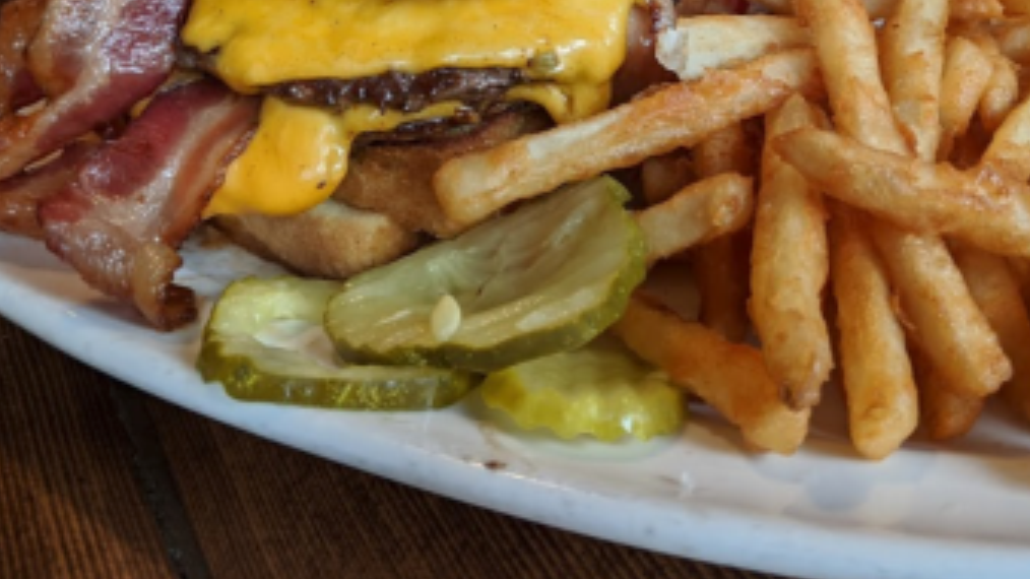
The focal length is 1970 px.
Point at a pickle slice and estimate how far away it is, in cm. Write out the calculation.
Pixel: (501, 287)
Opposite edges: (333, 339), (644, 242)
Apparent size = sqrt((644 - 333)^2 + (339 - 242)^2) = 326 px
Actual size: about 5.5 cm
Depth = focal length * actual size / apparent size = 1970 * 5.5 / 326 = 33.2 cm
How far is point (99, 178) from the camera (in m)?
0.366
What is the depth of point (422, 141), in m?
0.377
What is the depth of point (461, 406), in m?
0.323
